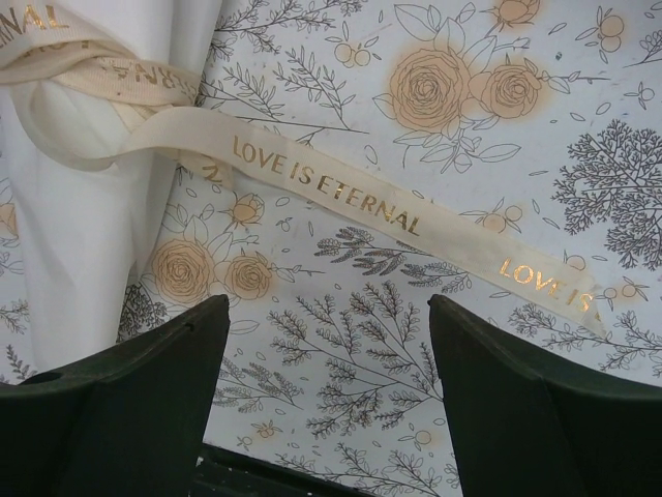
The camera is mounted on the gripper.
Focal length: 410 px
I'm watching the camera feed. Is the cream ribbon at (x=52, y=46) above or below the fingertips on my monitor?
above
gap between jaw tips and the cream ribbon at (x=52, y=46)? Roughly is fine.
15 centimetres
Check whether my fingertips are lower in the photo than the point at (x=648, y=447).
no
